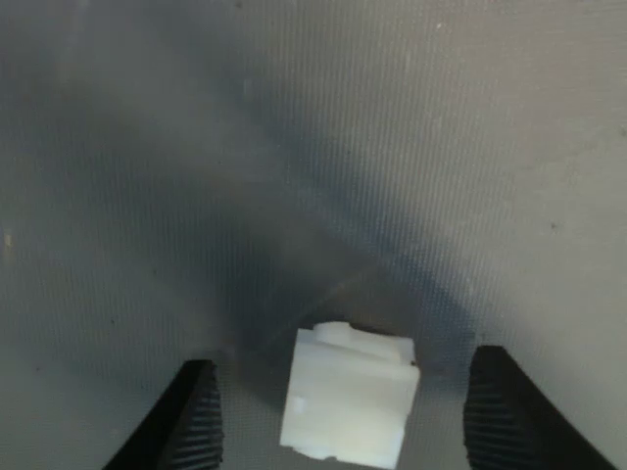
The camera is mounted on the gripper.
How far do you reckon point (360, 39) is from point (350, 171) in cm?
2.4 centimeters
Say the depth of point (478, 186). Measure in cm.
11.2 centimeters
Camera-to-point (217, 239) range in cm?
11.8 centimeters
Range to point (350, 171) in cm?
11.2 centimeters
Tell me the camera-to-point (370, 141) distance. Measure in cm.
11.0 centimeters
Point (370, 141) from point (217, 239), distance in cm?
3.6 centimeters
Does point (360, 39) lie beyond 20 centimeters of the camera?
No
